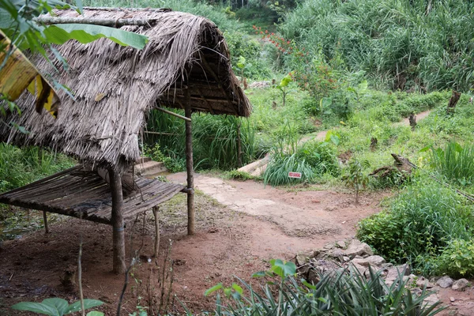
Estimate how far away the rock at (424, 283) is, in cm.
435.9
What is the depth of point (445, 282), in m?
4.492
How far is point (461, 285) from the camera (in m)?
4.355
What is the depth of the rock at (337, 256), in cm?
503.5
